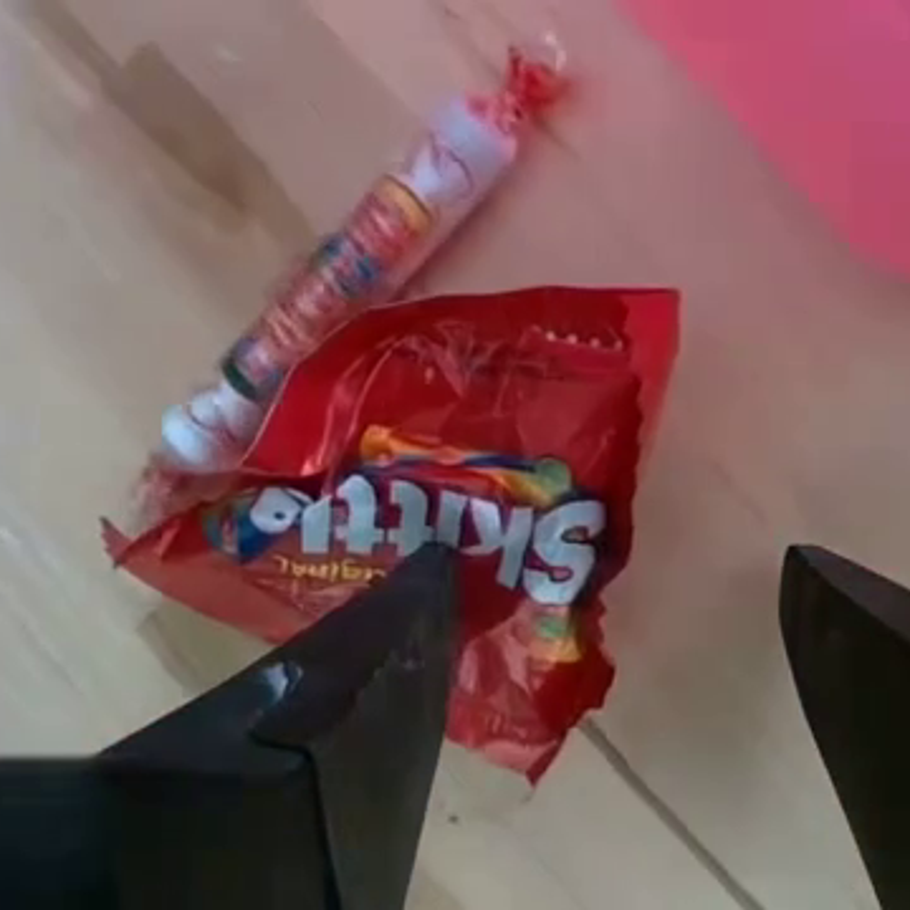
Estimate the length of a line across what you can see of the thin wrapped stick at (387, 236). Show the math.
Actual size ≈ 9.1 cm
Endpoints: (141, 511), (557, 49)
Apparent size = √((557 − 141)² + (511 − 49)²) = 622 px
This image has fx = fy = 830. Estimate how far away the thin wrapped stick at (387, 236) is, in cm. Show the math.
Depth = focal length × actual size / apparent size = 830 × 9.1 / 622 = 12.1 cm
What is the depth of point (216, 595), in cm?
11.3
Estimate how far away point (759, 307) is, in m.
0.114
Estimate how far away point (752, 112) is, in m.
0.114
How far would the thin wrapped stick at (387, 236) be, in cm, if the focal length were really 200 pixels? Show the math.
Depth = focal length × actual size / apparent size = 200 × 9.1 / 622 = 2.9 cm
